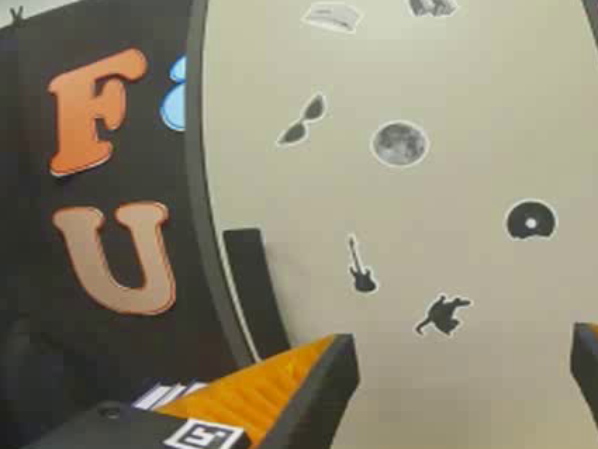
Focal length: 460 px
- Depth estimate for the narrow black upright handle at pixel (253, 290), please. Report lengths in centimetres. Tell me briefly.
- Around 35.5 cm.
- Depth estimate for the point at (194, 294), please. Report lengths in centimetres. Tell me briefly.
- Around 89.7 cm.
- Depth estimate for the point at (415, 85), please. Report lengths in centimetres. Tell me briefly.
- Around 35.0 cm.
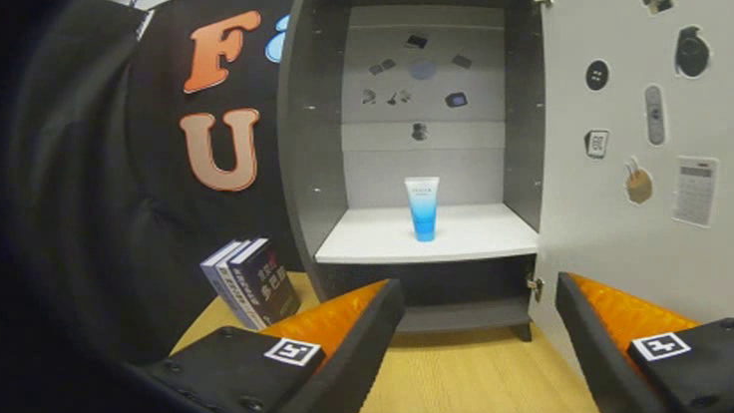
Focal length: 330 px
- Depth estimate for the worktop at pixel (462, 390), please. Report lengths in centimetres. Tell me briefly.
- Around 50.5 cm.
- Depth estimate for the point at (659, 226), please. Report lengths in centimetres. Tell me briefly.
- Around 19.3 cm.
- Depth estimate for the point at (464, 186), please. Report lengths in centimetres. Tell me briefly.
- Around 72.2 cm.
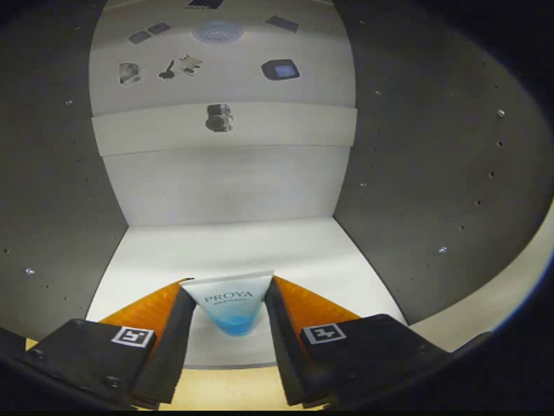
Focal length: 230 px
- Depth estimate for the point at (366, 327), please. Report lengths in centimetres. Tell me briefly.
- Around 7.8 cm.
- Depth estimate for the cabinet floor at pixel (230, 244), please. Report lengths in centimetres. Tell me briefly.
- Around 33.7 cm.
- Depth estimate for the point at (286, 220), please. Report lengths in centimetres. Tell me briefly.
- Around 40.1 cm.
